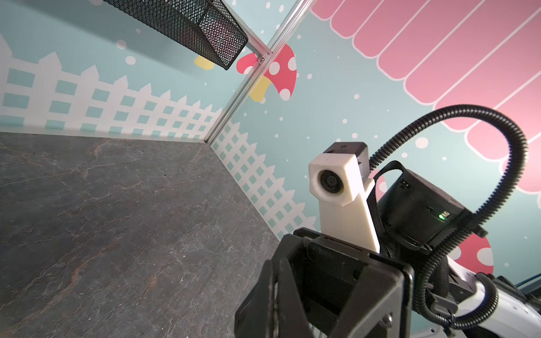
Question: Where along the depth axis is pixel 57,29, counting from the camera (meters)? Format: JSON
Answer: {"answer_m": 0.344}

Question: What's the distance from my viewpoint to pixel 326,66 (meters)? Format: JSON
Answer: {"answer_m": 0.656}

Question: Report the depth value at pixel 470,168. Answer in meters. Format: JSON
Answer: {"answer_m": 0.507}

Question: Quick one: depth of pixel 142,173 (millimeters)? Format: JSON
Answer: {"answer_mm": 504}

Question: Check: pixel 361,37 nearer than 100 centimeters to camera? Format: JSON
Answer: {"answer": true}

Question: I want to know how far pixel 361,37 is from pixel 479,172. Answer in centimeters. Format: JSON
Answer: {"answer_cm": 49.2}

